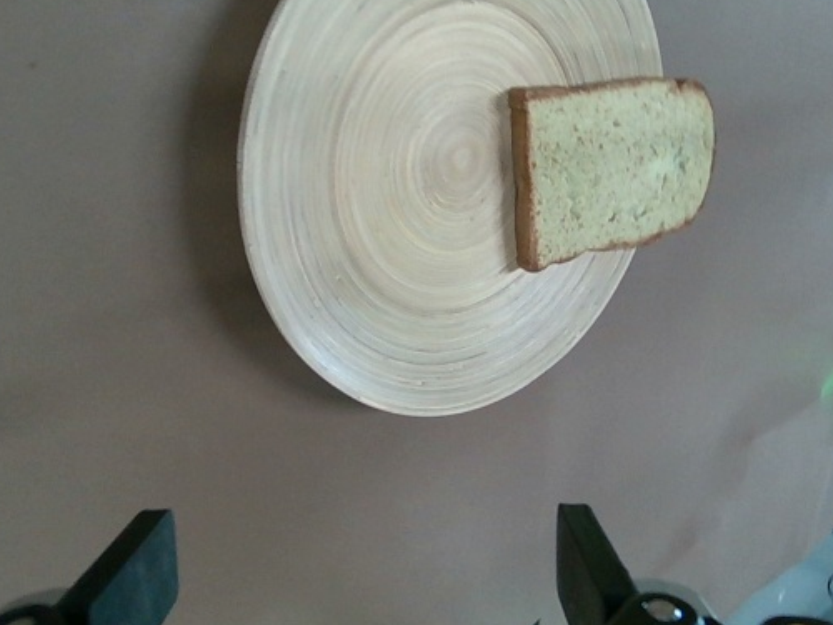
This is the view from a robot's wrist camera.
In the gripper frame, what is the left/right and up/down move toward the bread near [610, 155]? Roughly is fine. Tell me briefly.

You'd move 14cm to the right and 12cm up.

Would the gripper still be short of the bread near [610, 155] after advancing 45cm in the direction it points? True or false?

false

